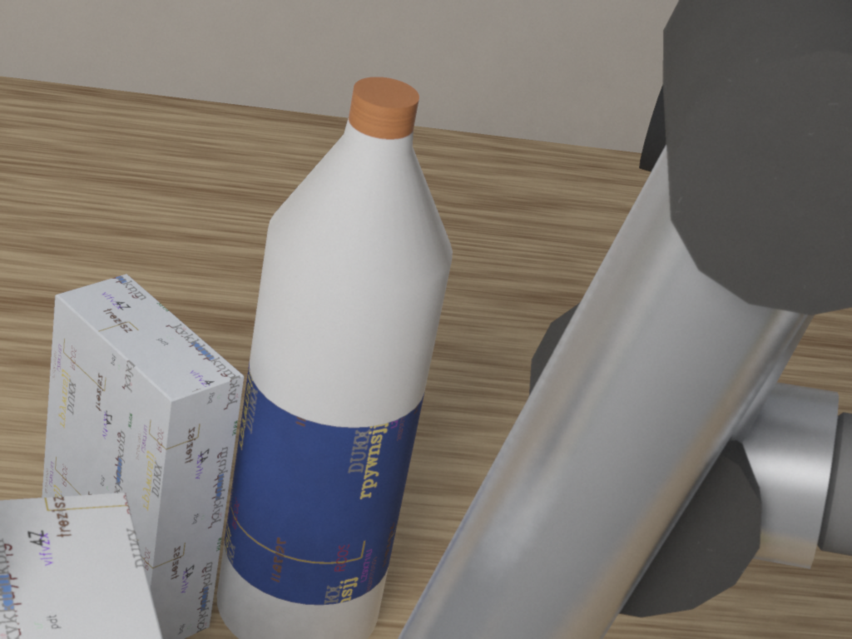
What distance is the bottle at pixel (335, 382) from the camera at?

Approx. 33.4 in.

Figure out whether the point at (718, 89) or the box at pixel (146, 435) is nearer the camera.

The point at (718, 89).

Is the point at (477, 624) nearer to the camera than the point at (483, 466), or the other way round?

The point at (477, 624).

